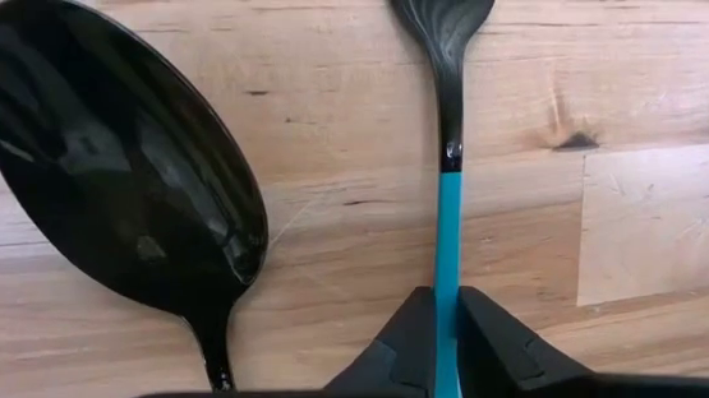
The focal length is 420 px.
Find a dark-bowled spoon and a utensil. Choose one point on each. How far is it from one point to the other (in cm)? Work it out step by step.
Dark-bowled spoon: pixel (120, 160), depth ≈ 7.2 cm
Utensil: pixel (441, 21), depth ≈ 9.0 cm
Offset in the image plane ≈ 6.7 cm
Depth offset = 9.0 − 7.2 = 1.8 cm
Straight-line distance = √(offset in the image plane² + depth offset²) = √(6.7² + 1.8²) = 6.9 cm
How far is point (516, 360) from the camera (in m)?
0.065
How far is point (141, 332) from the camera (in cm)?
9.5
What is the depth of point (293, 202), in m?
0.093
